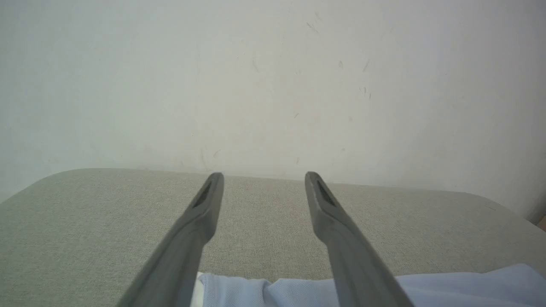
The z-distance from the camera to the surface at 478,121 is 0.601 metres.
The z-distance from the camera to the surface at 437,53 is 0.510 metres.
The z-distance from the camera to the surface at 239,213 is 0.342 metres.
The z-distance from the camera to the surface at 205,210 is 0.075 metres.
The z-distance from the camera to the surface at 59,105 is 0.518 metres.
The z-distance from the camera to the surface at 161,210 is 0.329 metres.
